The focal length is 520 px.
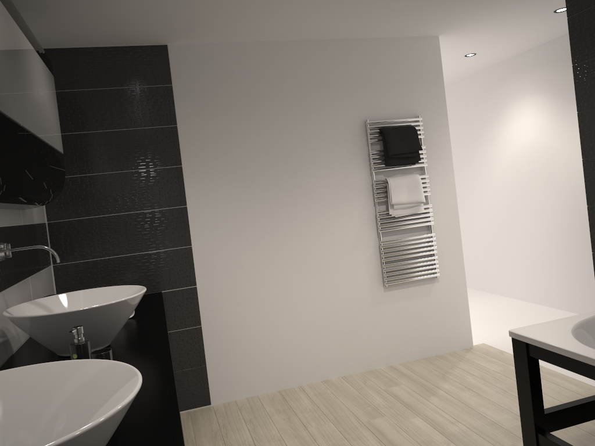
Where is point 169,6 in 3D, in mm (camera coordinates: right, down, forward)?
(-719, -1123, 2889)

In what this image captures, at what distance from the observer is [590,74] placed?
2931mm

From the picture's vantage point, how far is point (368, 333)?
155 inches

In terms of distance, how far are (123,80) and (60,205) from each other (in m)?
0.93

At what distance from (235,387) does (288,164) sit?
163cm

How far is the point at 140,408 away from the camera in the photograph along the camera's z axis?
1.44 metres

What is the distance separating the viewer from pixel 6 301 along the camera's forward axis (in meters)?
2.25

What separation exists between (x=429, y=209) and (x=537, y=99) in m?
1.89

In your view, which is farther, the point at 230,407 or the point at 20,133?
the point at 230,407

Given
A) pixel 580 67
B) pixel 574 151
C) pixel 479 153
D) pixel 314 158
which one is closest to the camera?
pixel 580 67

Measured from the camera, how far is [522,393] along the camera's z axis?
229 centimetres

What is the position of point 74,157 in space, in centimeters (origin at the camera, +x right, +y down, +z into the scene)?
(-146, -32, 337)

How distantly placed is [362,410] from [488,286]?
335 centimetres

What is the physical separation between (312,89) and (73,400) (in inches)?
120

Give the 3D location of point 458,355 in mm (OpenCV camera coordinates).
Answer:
(1259, 1169, 4037)

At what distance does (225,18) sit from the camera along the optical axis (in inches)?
125

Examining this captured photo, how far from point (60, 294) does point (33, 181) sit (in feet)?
1.95

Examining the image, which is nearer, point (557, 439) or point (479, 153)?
point (557, 439)

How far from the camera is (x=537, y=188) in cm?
508

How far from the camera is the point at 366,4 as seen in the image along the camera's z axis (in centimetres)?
323

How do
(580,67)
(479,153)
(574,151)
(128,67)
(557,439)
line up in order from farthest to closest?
(479,153), (574,151), (128,67), (580,67), (557,439)

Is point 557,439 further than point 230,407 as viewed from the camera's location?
No

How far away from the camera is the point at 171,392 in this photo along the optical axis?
154cm
